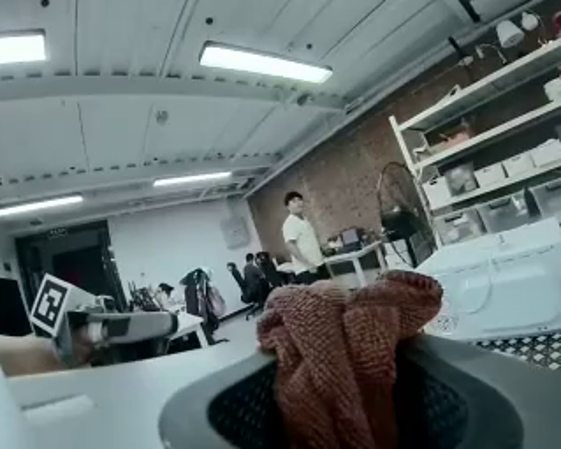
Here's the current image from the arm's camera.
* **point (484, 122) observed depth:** 194.3 centimetres
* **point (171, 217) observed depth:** 529.1 centimetres
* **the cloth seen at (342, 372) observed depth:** 8.0 centimetres
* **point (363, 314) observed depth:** 8.5 centimetres
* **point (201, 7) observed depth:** 154.9 centimetres
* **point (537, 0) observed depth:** 113.5 centimetres
